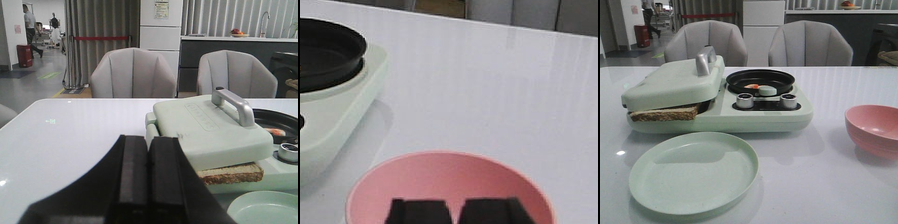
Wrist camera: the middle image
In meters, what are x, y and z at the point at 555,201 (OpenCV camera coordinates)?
(0.093, 0.078, 0.446)

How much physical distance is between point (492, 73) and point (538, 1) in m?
0.673

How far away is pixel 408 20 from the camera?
86.6 centimetres

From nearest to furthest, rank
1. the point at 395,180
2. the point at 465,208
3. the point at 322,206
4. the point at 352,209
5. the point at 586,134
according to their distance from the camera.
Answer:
the point at 465,208, the point at 352,209, the point at 395,180, the point at 322,206, the point at 586,134

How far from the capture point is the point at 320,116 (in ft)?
1.359

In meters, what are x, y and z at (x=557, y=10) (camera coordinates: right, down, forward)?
(0.282, -0.263, 1.314)

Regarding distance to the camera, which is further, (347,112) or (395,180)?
(347,112)

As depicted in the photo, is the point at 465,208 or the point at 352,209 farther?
the point at 352,209

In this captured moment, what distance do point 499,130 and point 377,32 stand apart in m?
0.333

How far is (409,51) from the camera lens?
0.739 m

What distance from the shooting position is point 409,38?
0.785m

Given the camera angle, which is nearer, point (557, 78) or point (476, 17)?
point (557, 78)

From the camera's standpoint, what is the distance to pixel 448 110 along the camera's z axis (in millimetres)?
580

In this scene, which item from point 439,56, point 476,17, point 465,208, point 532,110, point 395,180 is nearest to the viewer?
point 465,208

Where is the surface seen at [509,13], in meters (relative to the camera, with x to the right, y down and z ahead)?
(0.157, -0.254, 1.292)

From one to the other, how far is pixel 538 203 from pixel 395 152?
0.584ft

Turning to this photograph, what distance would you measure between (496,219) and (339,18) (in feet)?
2.603

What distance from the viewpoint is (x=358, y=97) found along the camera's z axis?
45.5cm

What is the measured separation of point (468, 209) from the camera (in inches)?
4.19

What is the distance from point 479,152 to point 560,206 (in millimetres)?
102

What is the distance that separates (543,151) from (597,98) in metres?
0.168

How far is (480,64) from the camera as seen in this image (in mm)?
718

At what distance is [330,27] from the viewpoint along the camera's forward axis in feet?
1.853
